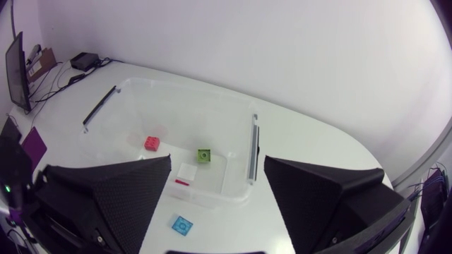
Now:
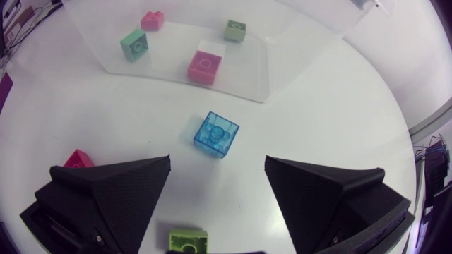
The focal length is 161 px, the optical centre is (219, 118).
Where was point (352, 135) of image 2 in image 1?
hidden
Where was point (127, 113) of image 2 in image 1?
hidden
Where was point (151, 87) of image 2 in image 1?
hidden
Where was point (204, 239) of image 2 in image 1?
out of view
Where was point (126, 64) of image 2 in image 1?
hidden
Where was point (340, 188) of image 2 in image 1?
on the gripper
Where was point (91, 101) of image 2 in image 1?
hidden
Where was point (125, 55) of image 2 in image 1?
hidden
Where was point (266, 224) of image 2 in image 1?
out of view
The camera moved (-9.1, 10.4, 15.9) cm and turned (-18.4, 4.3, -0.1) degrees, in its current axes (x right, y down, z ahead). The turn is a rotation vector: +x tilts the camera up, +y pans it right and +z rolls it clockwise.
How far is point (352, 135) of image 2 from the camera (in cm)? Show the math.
Match in image 1: hidden, so can't triangulate
Estimated depth ≈ 20.2 cm
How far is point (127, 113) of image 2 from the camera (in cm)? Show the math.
Match in image 1: hidden, so can't triangulate
Estimated depth ≈ 15.8 cm
